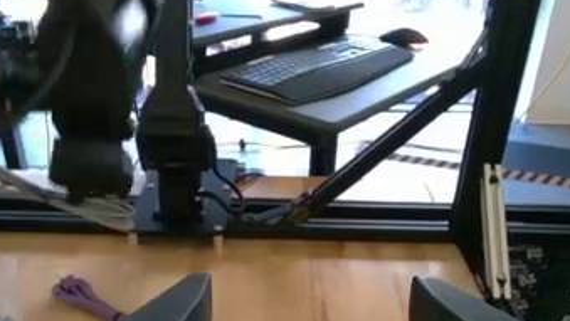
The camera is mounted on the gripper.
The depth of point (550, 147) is 3132mm.
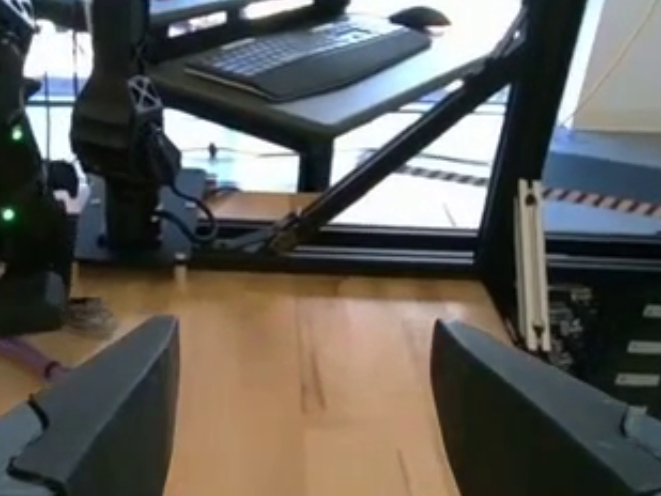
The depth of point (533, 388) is 83mm.
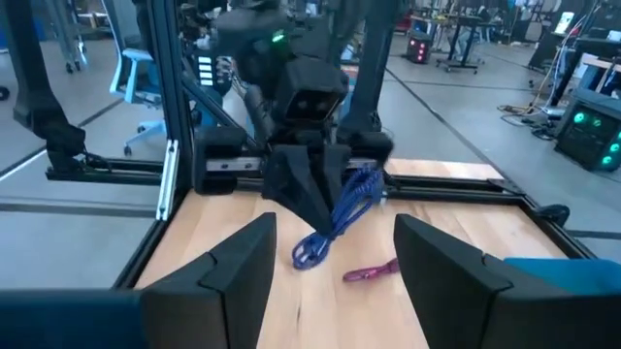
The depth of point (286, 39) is 288mm.
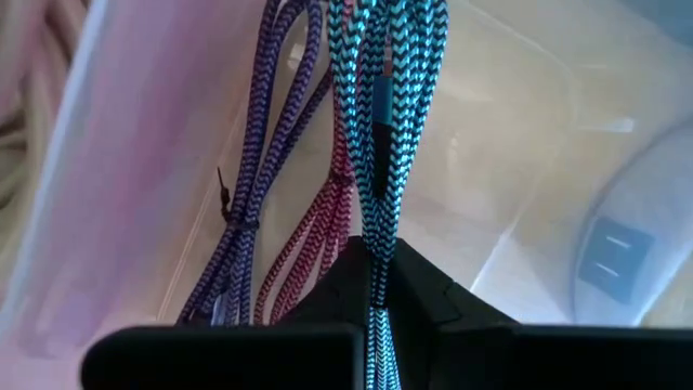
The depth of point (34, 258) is 125mm.
